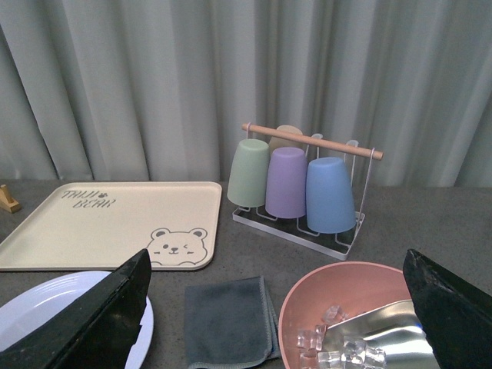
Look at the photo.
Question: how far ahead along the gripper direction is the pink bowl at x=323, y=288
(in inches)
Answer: The along-axis distance from the fingertips to the pink bowl at x=323, y=288 works out to 7 in.

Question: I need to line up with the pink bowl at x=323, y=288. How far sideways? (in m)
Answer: For the fingers to line up with the pink bowl at x=323, y=288, the hand should shift 0.09 m to the right.

